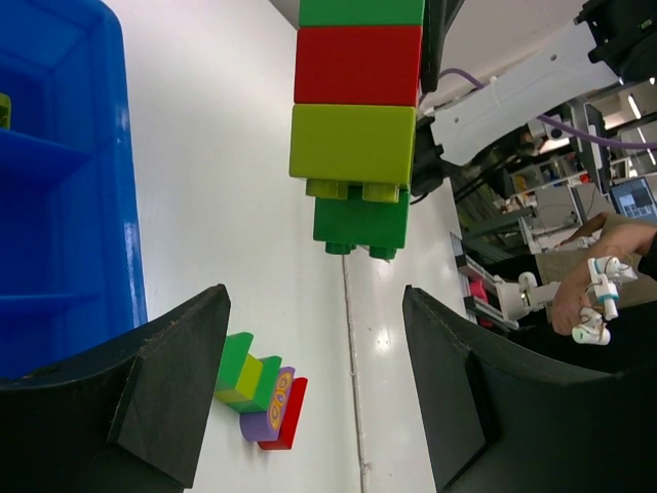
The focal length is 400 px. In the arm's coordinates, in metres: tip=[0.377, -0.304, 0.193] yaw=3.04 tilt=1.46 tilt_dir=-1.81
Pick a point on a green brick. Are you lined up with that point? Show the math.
Green brick: at (350, 15)
Spot straight below the gripper: (87, 372)
Error right in the image ≈ -0.056 m, after correcting for the viewing angle (in raw pixels, the point is right of the landing spot)
Error up in the image ≈ 0.040 m
Image right, in the arm's axes = (cos(yaw), sin(yaw)) = (cos(3.04), sin(3.04)) = (-0.995, 0.101)
Image up, in the arm's axes = (-sin(yaw), cos(yaw)) = (-0.101, -0.995)
Move = error right × image right + error up × image up = -0.056 × (-0.995, 0.101) + 0.040 × (-0.101, -0.995) = (0.052, -0.045) m
New position = tip + move = (0.377, -0.304) + (0.052, -0.045) = (0.429, -0.349) m
Distance to move = √(0.052² + (-0.045)²) = 0.069 m
Lined up (within 0.02 m)? 0.069 ≥ 0.02, so no
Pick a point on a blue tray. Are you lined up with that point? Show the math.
Blue tray: at (72, 281)
Spot straight below the gripper: (87, 372)
Error right in the image ≈ -0.035 m
Error up in the image ≈ 0.041 m
Image right, in the arm's axes = (cos(yaw), sin(yaw)) = (cos(3.04), sin(3.04)) = (-0.995, 0.101)
Image up, in the arm's axes = (-sin(yaw), cos(yaw)) = (-0.101, -0.995)
Move = error right × image right + error up × image up = -0.035 × (-0.995, 0.101) + 0.041 × (-0.101, -0.995) = (0.031, -0.044) m
New position = tip + move = (0.377, -0.304) + (0.031, -0.044) = (0.408, -0.348) m
Distance to move = √(0.031² + (-0.044)²) = 0.054 m
Lined up (within 0.02 m)? 0.054 ≥ 0.02, so no
